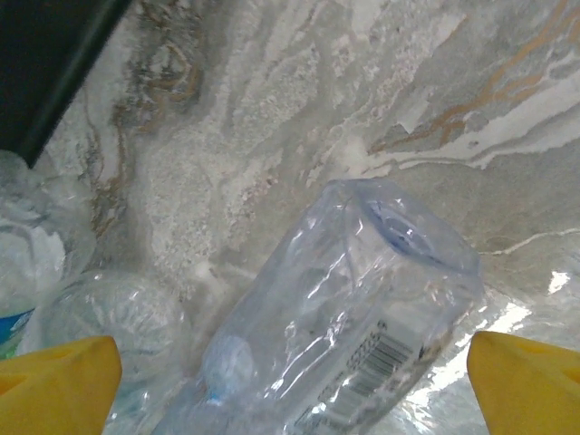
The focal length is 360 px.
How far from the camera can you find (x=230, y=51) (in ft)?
0.404

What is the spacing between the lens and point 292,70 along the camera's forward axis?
0.385ft

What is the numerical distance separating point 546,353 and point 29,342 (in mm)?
163

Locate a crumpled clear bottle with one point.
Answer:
[362,299]

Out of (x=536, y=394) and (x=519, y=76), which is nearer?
(x=536, y=394)

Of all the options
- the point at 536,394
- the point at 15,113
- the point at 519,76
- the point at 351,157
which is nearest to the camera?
the point at 536,394

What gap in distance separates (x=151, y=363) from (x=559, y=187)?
7.56 inches

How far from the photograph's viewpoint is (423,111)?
10.7 cm

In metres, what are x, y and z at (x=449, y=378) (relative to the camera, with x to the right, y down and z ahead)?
(0.058, 0.058, 0.128)

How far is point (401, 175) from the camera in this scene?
0.114 metres

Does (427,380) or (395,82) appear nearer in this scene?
(395,82)

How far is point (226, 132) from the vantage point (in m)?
0.133

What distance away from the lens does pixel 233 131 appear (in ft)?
0.432

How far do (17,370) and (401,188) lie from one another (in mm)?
110

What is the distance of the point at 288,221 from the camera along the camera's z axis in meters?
0.134

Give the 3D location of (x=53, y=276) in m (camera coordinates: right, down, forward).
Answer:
(-0.095, 0.023, 0.139)

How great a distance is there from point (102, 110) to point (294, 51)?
0.090m

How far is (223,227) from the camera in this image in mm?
146
